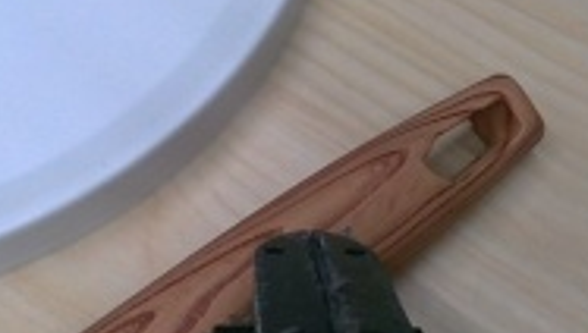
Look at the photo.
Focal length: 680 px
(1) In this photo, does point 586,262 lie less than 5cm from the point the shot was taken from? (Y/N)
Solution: N.
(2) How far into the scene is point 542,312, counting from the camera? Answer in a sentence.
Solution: Its depth is about 12.4cm.
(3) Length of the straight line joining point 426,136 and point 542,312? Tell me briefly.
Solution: About 3.9cm, straight-line.
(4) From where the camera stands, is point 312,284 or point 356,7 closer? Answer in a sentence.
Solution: Point 312,284 is closest.
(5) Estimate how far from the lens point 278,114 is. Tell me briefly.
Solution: Somewhere near 14.7cm.
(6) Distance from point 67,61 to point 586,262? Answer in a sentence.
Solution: They're about 10.9cm apart.
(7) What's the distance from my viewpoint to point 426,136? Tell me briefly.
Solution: Around 12.0cm.
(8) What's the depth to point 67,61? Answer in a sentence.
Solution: The depth is 14.1cm.
